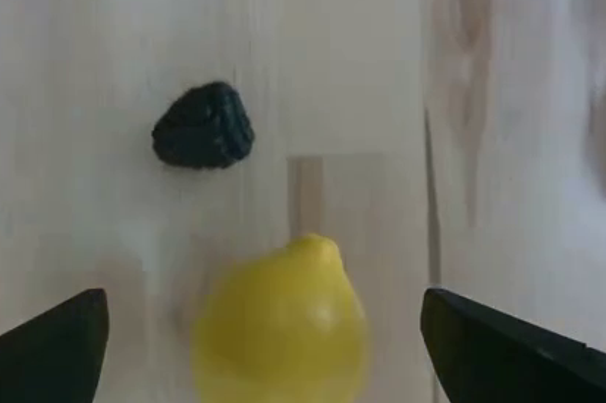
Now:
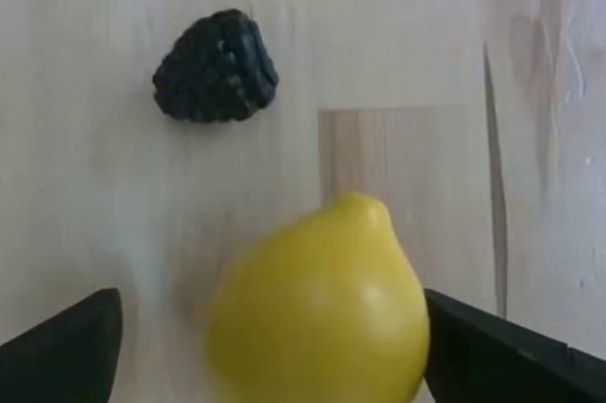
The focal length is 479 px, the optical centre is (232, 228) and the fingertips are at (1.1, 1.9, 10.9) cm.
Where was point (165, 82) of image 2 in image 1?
[161, 137]
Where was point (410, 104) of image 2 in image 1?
[362, 153]
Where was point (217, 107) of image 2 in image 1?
[204, 159]
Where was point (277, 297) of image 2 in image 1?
[250, 315]
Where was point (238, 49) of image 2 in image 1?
[222, 116]
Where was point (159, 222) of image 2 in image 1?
[154, 245]
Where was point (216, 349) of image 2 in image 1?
[202, 352]
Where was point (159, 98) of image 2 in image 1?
[156, 148]
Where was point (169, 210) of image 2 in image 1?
[163, 236]
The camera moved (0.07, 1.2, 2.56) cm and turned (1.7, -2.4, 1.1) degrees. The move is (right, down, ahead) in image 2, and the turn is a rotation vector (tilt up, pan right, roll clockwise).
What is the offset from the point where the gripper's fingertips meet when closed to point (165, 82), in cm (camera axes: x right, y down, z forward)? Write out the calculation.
Match in image 1: (161, 137)
Lens distortion: small
Without the rotation = (161, 137) rotated by (-1.7, 2.4, -1.1) degrees = (180, 153)
Parallax in y = 153 - 82 = 71 px
Pixels from centre = 153 - 228 = -75 px
Depth = (focal length · move down - pixels from centre · move ahead) / parallax = (479 · 1.2 - (-75) · 2.56) / 71 = (574.8 - (-192)) / 71 = 766.8 / 71 = 10.8 cm
Right of the camera = (x - centre x) · depth / focal length = (165 - 232) · 10.8 / 479 = -1.5 cm
Down from the camera = (y - centre y) · depth / focal length = (82 - 228) · 10.8 / 479 = -3.3 cm
Offset = (right, down, depth) - fingertips = (-1.5, -3.3, 10.8) - (1.1, 1.9, 10.9) = (-2.6, -5.2, -0.1) cm
Is that point where the fingertips would close? no
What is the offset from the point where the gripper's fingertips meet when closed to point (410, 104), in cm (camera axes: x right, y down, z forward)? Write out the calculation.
Match in image 1: (362, 153)
Lens distortion: small
Without the rotation = (362, 153) rotated by (-1.7, 2.4, -1.1) degrees = (382, 164)
Parallax in y = 164 - 104 = 60 px
Pixels from centre = 164 - 228 = -64 px
Depth = (focal length · move down - pixels from centre · move ahead) / parallax = (479 · 1.2 - (-64) · 2.56) / 60 = (574.8 - (-163.84)) / 60 = 738.64 / 60 = 12.3 cm
Right of the camera = (x - centre x) · depth / focal length = (410 - 232) · 12.3 / 479 = 4.6 cm
Down from the camera = (y - centre y) · depth / focal length = (104 - 228) · 12.3 / 479 = -3.2 cm
Offset = (right, down, depth) - fingertips = (4.6, -3.2, 12.3) - (1.1, 1.9, 10.9) = (3.5, -5.1, 1.4) cm
Is that point where the fingertips would close? no
